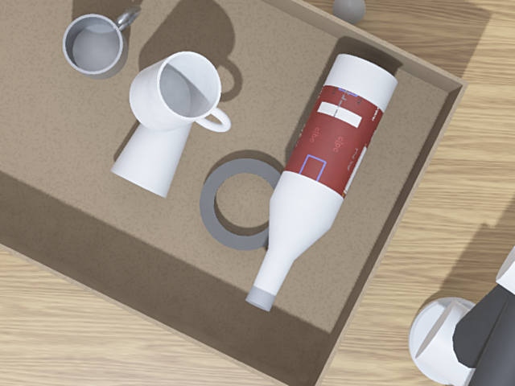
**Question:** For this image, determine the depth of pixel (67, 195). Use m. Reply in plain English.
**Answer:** Roughly 2.44 meters from the viewpoint.

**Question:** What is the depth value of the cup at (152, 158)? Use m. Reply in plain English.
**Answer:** About 2.37 meters.

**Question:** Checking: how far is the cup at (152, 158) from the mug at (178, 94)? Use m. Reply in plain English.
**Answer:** I get 0.08 meters.

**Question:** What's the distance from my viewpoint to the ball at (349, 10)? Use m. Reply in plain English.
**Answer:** 2.40 meters or so.

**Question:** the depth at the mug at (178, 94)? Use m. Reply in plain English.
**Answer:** I'd say 2.37 meters.

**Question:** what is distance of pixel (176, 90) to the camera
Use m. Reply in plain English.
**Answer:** Roughly 2.37 meters.

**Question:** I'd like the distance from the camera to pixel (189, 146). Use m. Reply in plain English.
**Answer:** Close to 2.44 meters.

